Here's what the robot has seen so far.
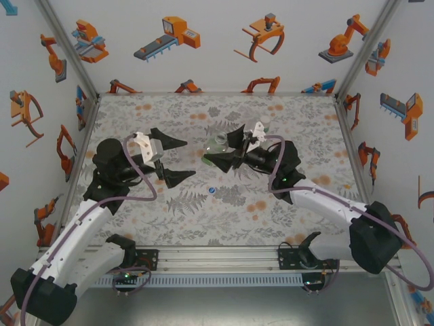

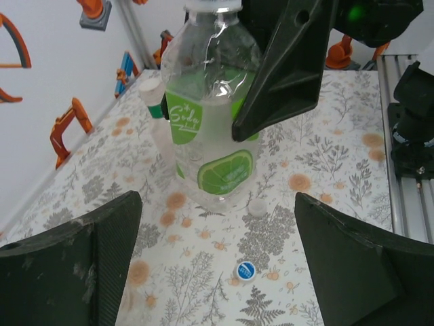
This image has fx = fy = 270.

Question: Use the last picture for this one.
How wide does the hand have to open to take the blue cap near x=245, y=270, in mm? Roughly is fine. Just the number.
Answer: 29

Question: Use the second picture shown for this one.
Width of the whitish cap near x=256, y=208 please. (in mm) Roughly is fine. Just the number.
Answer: 33

